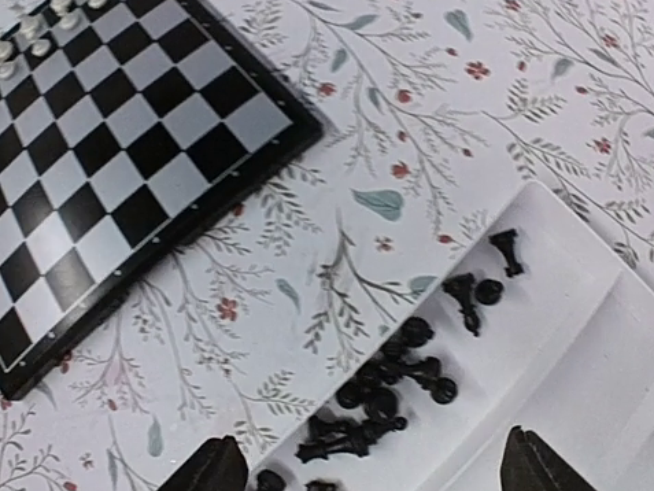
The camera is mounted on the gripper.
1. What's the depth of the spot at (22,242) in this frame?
276 mm
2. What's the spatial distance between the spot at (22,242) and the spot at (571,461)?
382 mm
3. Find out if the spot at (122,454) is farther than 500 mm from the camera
No
